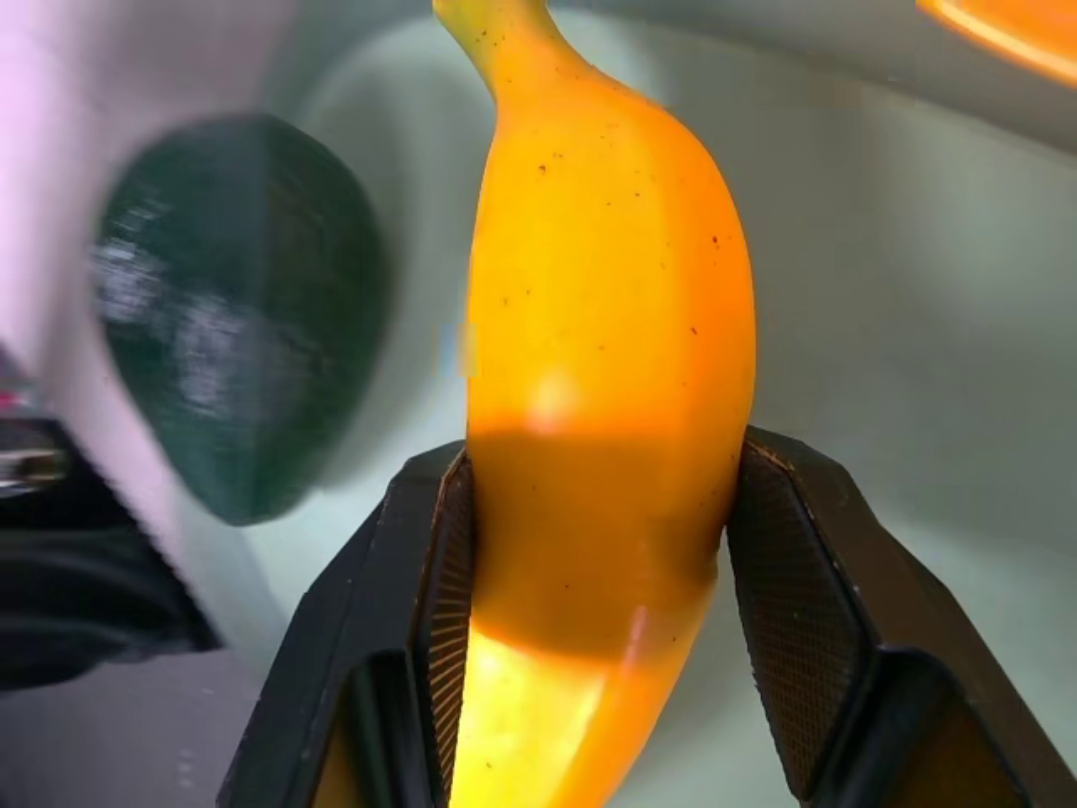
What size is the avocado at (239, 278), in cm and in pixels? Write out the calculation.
True size ≈ 7.0 cm
Edge pixels: (168, 135), (328, 456)
Size in the image = sqrt((328 - 168)^2 + (456 - 135)^2) = 359 px
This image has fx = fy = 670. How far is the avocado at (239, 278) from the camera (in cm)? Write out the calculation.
Depth = focal length * true size / size in the image = 670 * 7.0 / 359 = 13.1 cm
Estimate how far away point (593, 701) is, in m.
0.087
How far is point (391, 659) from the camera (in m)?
0.061
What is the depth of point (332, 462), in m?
0.170
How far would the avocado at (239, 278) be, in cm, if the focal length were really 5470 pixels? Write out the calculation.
Depth = focal length * true size / size in the image = 5470 * 7.0 / 359 = 106.7 cm
